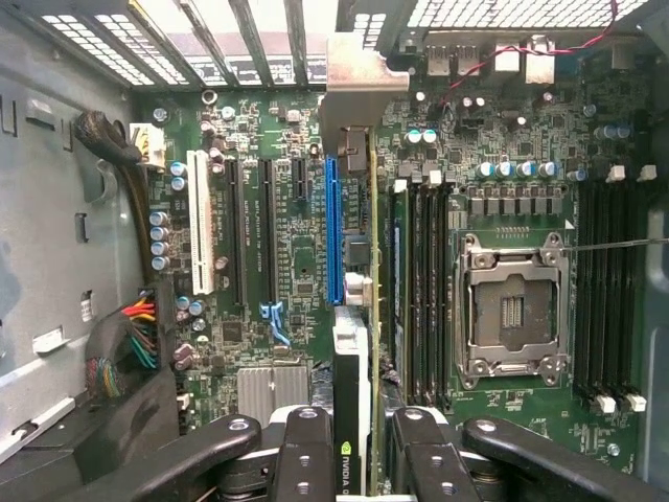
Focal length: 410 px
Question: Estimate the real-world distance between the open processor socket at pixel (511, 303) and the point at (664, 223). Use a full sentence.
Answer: The vector from the open processor socket at pixel (511, 303) to the point at (664, 223) has a length of 0.109 m.

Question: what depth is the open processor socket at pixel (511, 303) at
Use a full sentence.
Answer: As far as I can tell, the open processor socket at pixel (511, 303) is 0.268 m from the camera.

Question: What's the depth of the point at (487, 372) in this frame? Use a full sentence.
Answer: From the viewpoint of this photo, the point at (487, 372) is 0.268 m away.

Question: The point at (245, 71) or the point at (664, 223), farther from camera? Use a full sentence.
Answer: Comparing the point at (245, 71) with the point at (664, 223), the object at greater depth is the point at (664, 223).

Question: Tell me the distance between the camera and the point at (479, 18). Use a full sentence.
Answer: The estimated depth of the point at (479, 18) from the camera is 0.208 m.

